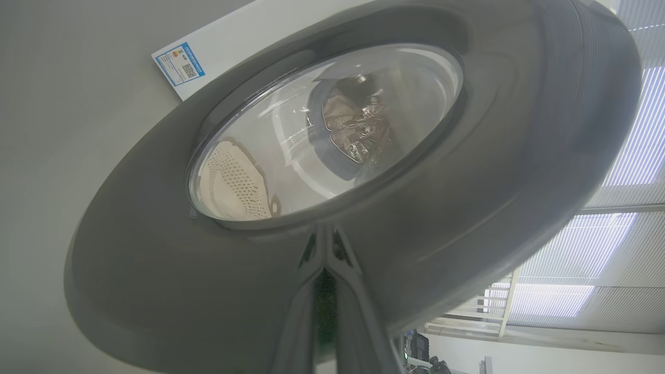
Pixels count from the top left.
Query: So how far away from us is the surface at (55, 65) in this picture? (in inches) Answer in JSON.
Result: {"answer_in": 15.5}
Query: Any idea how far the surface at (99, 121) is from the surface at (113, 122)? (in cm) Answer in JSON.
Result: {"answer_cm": 2.3}
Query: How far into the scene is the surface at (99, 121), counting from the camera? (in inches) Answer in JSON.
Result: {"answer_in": 17.6}
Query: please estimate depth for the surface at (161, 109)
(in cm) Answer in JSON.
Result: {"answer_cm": 55.6}
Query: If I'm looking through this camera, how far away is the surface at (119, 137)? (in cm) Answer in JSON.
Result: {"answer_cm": 47.4}
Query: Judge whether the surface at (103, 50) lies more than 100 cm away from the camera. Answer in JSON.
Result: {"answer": false}
